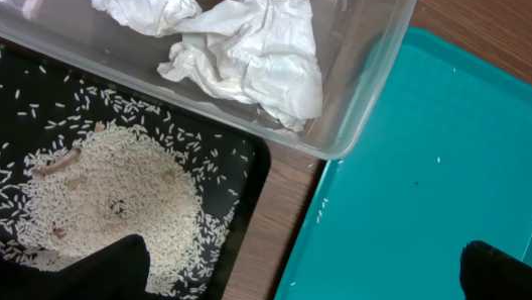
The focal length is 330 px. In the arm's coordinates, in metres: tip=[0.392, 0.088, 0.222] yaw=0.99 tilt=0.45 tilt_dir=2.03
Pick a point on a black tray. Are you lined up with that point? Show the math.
Black tray: at (13, 71)
Where the gripper would land: (249, 156)
Gap right in the picture ~ -0.189 m
Gap up in the picture ~ 0.073 m
Picture right, in the arm's axes = (cos(yaw), sin(yaw)) = (cos(0.99), sin(0.99)) = (0.549, 0.836)
Picture up, in the arm's axes = (-sin(yaw), cos(yaw)) = (-0.836, 0.549)
Move = gap right * picture right + gap up * picture up = -0.189 * (0.549, 0.836) + 0.073 * (-0.836, 0.549) = (-0.165, -0.118) m
Target = tip + move = (0.392, 0.088) + (-0.165, -0.118) = (0.227, -0.030) m
Distance to move = sqrt((-0.165)**2 + (-0.118)**2) = 0.203 m
Lined up (within 0.02 m)? 0.203 >= 0.02, so no
